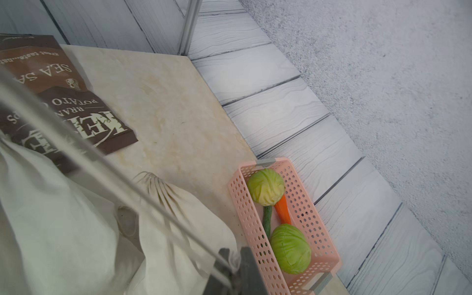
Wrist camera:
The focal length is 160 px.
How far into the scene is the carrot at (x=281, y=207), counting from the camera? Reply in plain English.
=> Close to 46.1cm.
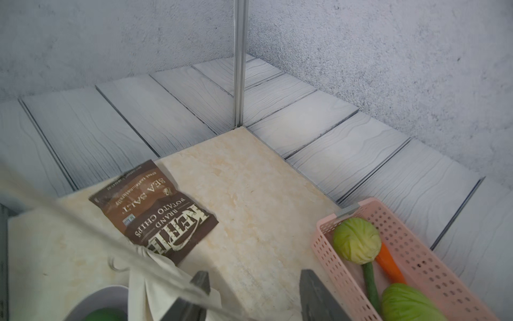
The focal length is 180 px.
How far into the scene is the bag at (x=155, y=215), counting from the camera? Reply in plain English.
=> Close to 40.8cm.
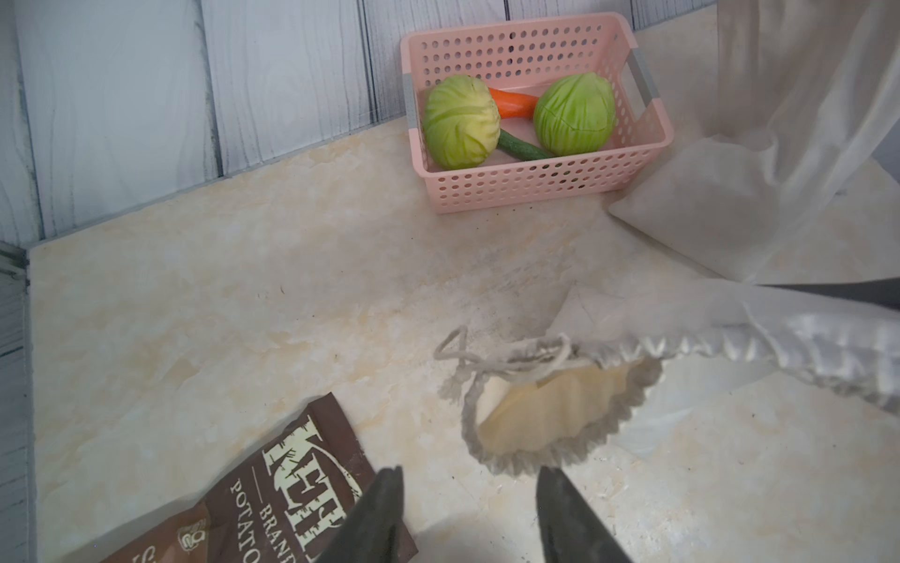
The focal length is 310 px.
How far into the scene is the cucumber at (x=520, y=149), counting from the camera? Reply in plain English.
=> Close to 40.2cm.
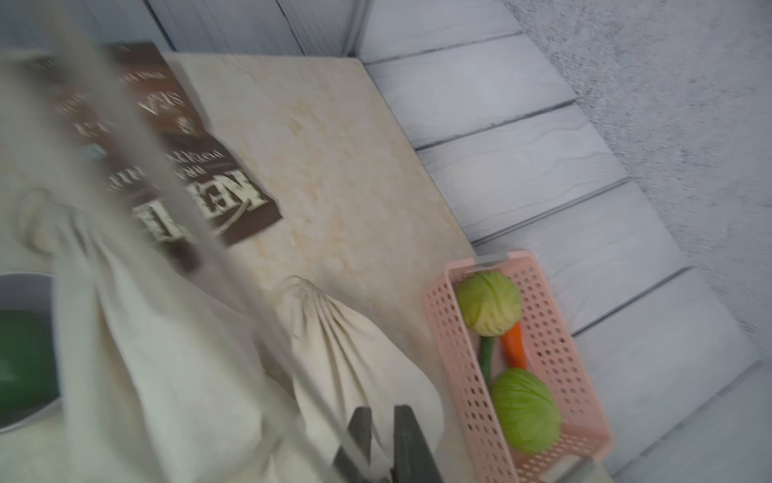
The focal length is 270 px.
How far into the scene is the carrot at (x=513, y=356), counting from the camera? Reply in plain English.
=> Close to 44.1cm.
